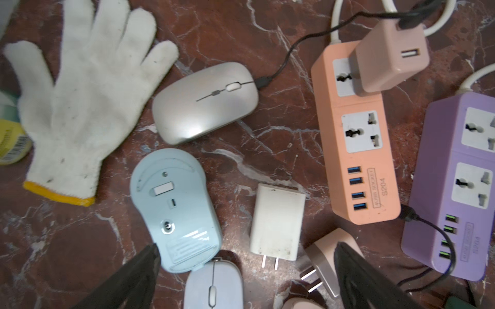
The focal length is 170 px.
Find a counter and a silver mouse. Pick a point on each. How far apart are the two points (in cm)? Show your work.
Counter: at (281, 128), depth ~ 19.1 cm
Silver mouse: at (204, 103), depth ~ 16.7 cm
Difference in the image plane ~ 8.1 cm
Depth difference = 19.1 - 16.7 = 2.4 cm
Total distance = sqrt(difference in the image plane**2 + depth difference**2) = sqrt(8.1**2 + 2.4**2) = 8.4 cm
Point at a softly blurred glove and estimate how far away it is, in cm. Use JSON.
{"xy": [86, 106], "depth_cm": 18.1}
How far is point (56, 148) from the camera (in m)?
0.18
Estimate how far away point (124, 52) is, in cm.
18.8
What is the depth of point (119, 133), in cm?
18.2
